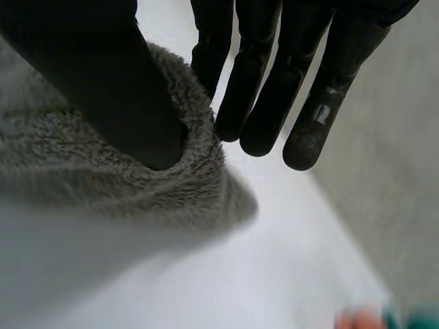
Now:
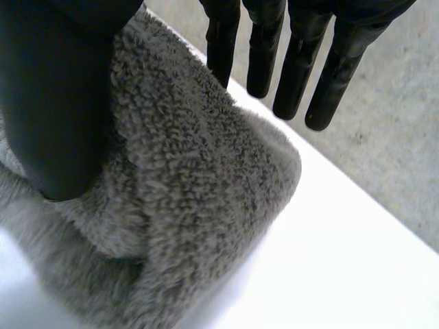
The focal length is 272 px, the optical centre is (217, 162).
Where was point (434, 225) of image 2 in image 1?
[354, 197]
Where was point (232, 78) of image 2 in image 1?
hidden
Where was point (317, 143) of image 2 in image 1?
hidden
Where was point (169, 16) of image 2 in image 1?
out of view
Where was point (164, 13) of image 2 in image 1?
out of view
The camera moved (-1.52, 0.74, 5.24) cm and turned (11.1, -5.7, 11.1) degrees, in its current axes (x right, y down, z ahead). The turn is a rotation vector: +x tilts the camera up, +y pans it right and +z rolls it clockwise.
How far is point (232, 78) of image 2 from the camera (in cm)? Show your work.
In image 1: hidden, so can't triangulate
Depth by eye ~ 68.6 cm
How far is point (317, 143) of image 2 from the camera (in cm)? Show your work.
In image 1: hidden, so can't triangulate
Depth by eye ~ 58.9 cm
